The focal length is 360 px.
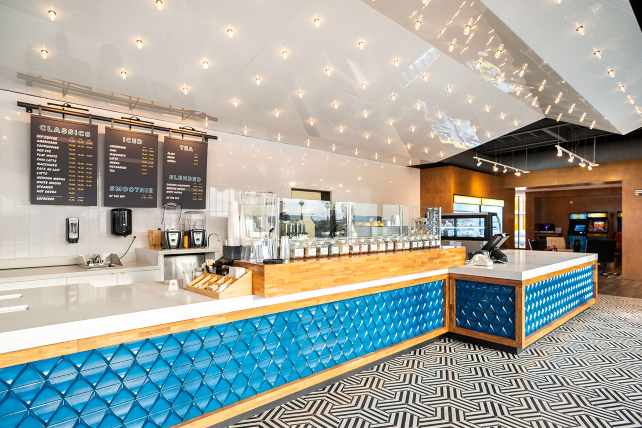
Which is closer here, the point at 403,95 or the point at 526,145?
the point at 403,95

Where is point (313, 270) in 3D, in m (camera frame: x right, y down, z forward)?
(-0.06, 0.45, 2.83)

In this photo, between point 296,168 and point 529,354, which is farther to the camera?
point 296,168

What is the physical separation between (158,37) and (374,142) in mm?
4039

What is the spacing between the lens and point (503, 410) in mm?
2695

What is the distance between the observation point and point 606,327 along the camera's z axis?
4.86 meters

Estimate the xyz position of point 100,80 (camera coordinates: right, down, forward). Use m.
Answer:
(-2.27, -1.37, 3.69)

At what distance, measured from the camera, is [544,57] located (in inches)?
139

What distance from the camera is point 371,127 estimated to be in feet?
18.4

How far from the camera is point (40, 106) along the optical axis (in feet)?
13.2

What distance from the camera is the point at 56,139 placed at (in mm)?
4137

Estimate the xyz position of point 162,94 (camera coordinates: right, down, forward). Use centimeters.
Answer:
(-180, -135, 408)

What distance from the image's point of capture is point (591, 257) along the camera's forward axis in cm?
606

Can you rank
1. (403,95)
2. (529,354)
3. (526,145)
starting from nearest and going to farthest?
(529,354)
(403,95)
(526,145)

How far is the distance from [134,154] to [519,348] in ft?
16.8

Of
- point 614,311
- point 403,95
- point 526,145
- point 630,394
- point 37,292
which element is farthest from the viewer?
point 526,145

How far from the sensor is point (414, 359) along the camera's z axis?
365cm

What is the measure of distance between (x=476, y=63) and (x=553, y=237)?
460 inches

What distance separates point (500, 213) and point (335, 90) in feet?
29.2

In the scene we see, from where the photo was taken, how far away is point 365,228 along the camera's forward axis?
3.54m

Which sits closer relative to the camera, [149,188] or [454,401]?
[454,401]

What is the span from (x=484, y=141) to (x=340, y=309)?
5.29 m

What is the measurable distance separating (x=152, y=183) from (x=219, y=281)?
3032mm
